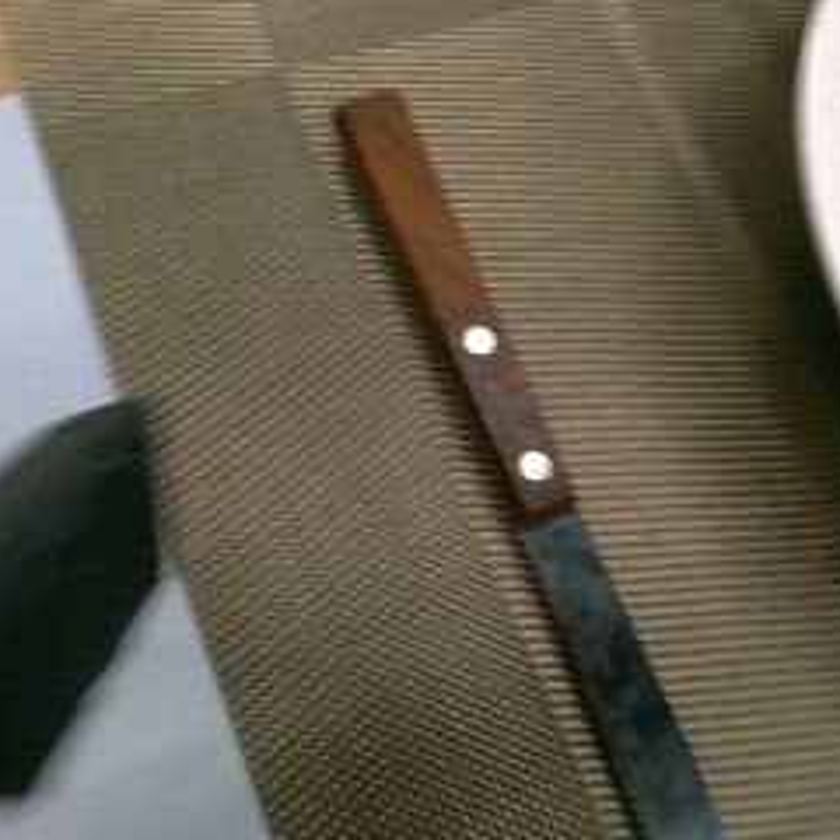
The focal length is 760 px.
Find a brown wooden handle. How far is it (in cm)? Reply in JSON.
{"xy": [428, 243], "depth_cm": 16.0}
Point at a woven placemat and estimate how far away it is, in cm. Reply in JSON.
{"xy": [603, 113], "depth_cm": 18.7}
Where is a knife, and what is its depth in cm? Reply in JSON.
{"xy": [645, 747], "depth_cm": 14.5}
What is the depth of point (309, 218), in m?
0.17
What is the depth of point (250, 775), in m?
0.14
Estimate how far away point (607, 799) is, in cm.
14.4
